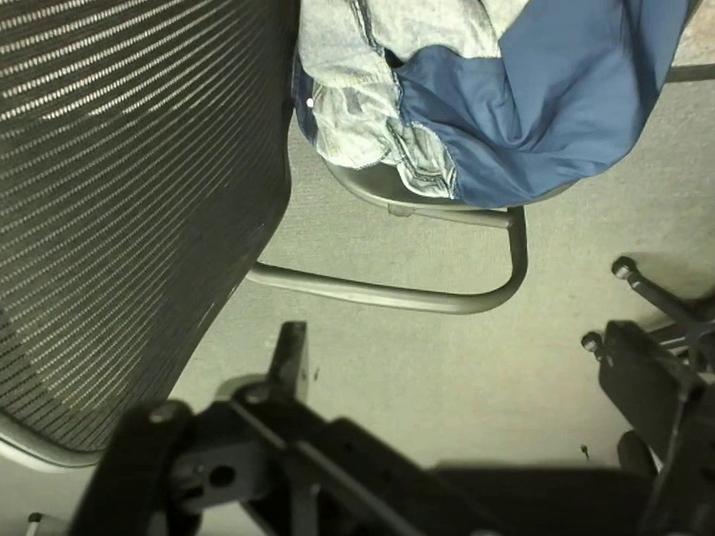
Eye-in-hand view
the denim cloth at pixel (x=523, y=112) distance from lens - 54.9 cm
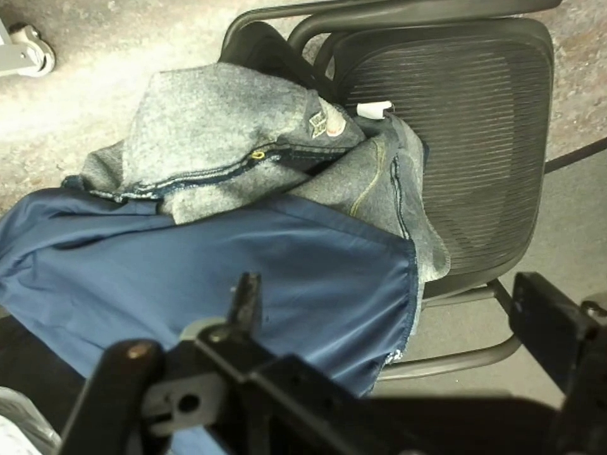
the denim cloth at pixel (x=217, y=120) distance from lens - 29.1 cm
